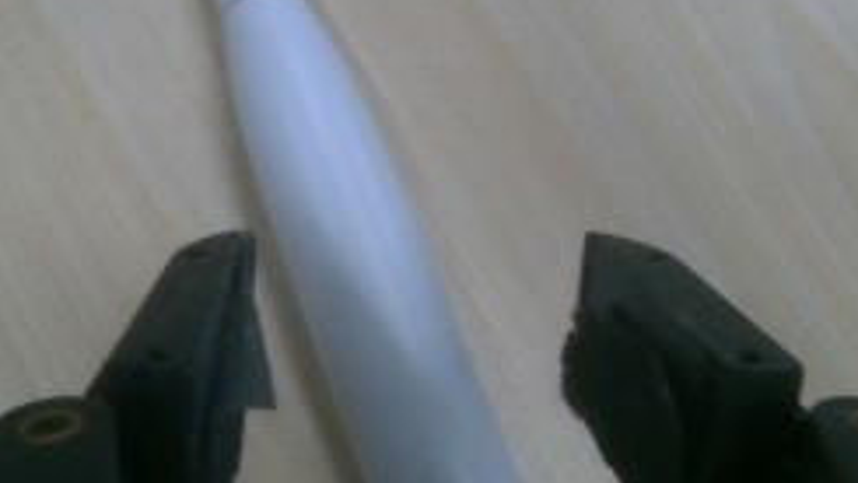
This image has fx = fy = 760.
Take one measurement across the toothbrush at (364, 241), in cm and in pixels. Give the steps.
Actual size ≈ 2.5 cm
Edges: (289, 272), (416, 221)
Apparent size = √((416 - 289)² + (272 - 221)²) = 137 px
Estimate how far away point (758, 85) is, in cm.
17.9
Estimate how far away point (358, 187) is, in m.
0.138
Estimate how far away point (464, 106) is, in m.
0.167
